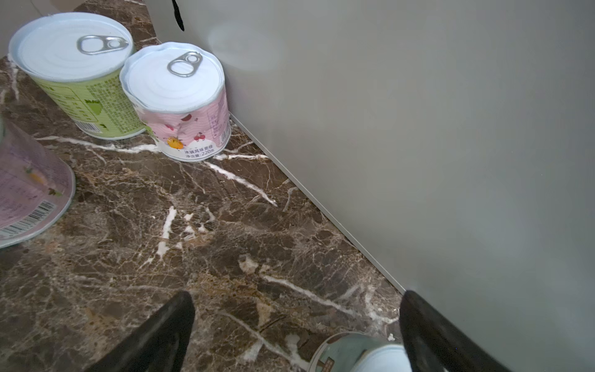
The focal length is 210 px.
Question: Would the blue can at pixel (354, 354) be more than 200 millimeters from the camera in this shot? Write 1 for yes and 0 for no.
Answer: 0

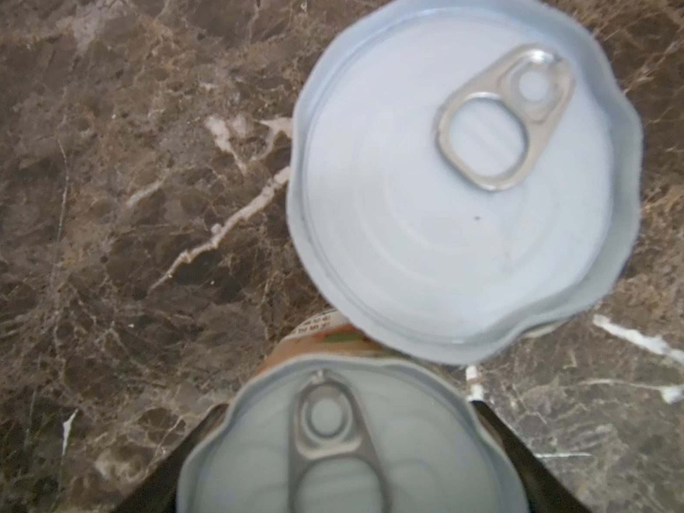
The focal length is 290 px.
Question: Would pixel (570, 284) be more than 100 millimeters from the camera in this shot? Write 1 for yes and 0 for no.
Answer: 0

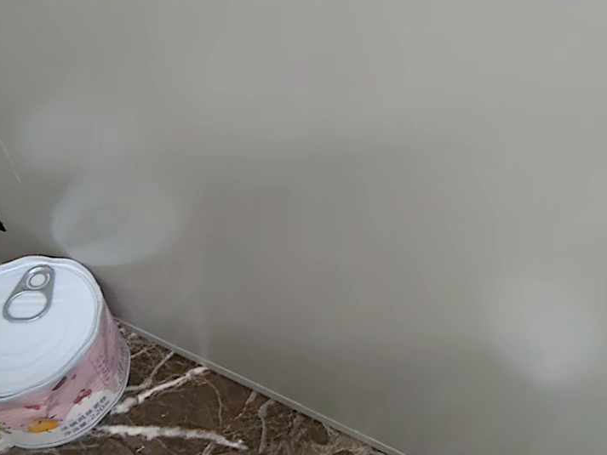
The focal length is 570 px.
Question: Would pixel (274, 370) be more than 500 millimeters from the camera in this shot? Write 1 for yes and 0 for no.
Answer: 0

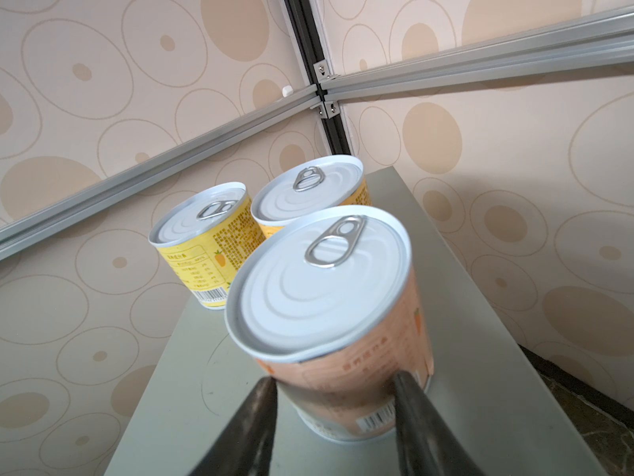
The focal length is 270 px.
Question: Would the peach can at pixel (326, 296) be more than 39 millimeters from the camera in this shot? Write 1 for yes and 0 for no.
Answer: 1

